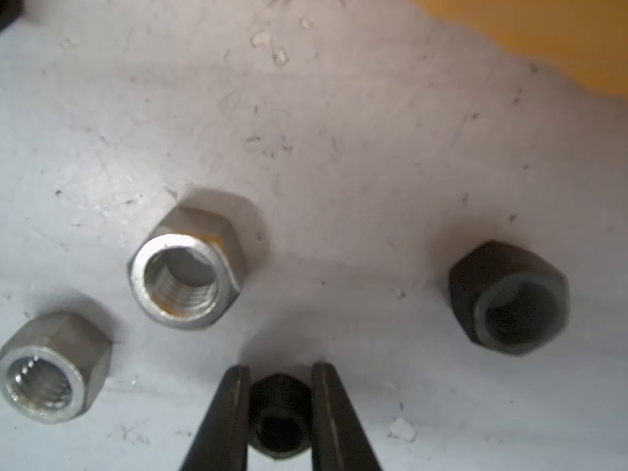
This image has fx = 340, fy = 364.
Estimate how far the black nut at (500, 284) sits to the left or right of the gripper tips. Use cm.
Right by 4.5 cm.
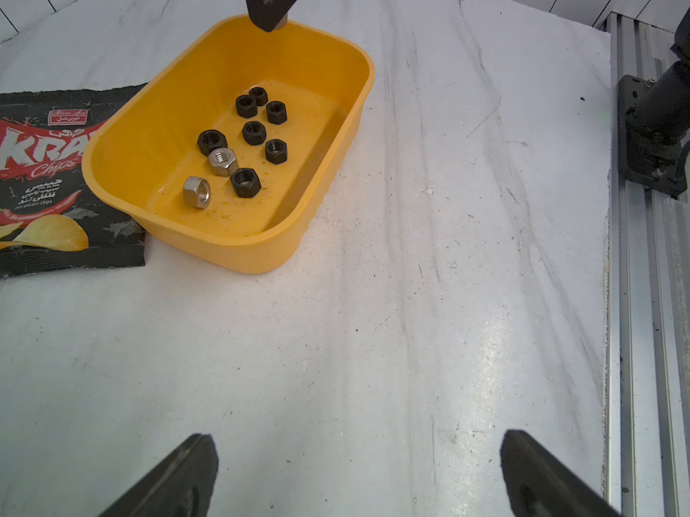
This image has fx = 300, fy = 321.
Estimate how far the silver nut at (197, 192) sits to the left or right of the gripper tips. Use cm.
Left by 12.3 cm.
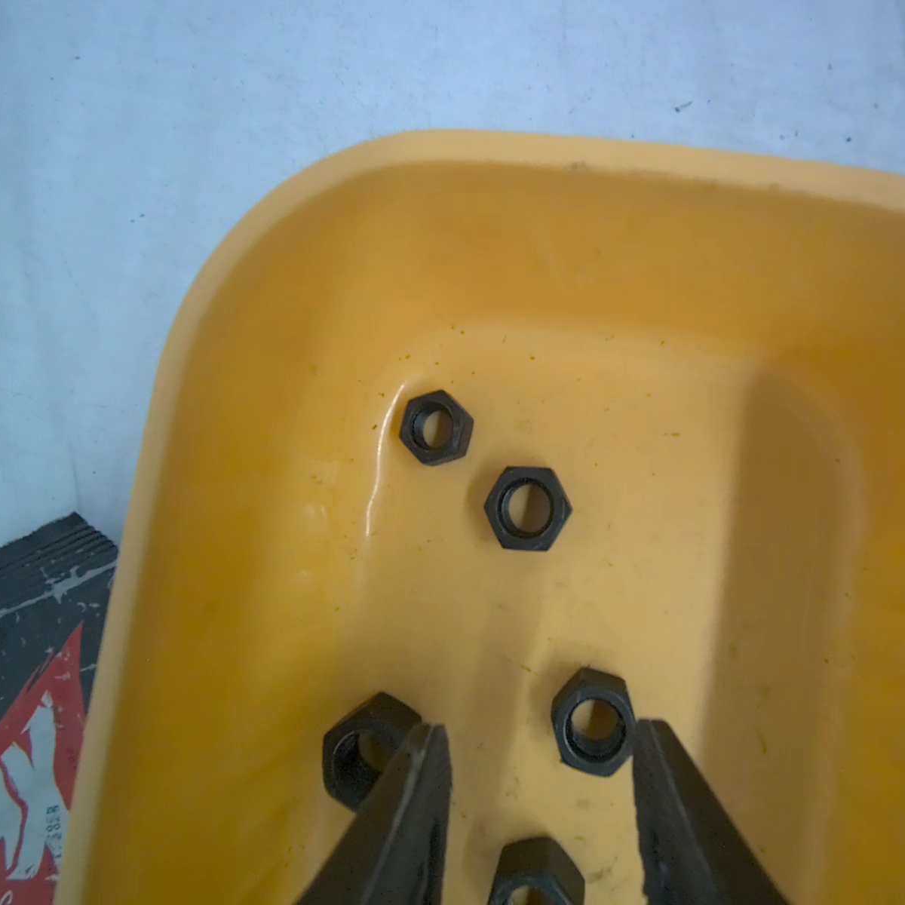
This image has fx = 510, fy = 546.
Estimate how far the black nut at (358, 746) sits to the left or right of the gripper tips. Use cm.
Left by 4.2 cm.
